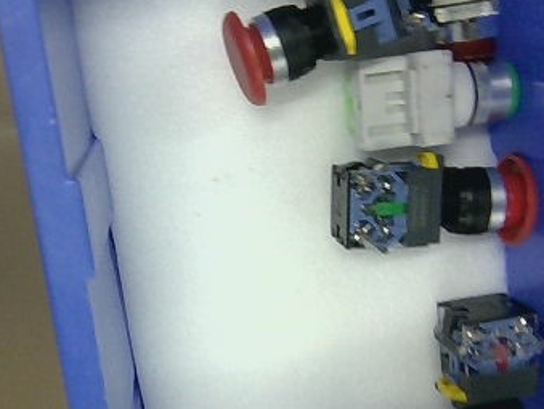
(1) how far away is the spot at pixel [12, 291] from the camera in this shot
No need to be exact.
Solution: 336 mm
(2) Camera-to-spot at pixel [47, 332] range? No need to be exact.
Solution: 343 mm
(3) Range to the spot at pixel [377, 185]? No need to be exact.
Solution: 300 mm
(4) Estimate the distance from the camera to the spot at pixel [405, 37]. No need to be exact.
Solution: 289 mm
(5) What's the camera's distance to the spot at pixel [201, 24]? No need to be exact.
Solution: 309 mm
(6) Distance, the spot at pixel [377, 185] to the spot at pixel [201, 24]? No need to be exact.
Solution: 98 mm
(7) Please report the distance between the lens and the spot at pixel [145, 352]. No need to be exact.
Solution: 333 mm
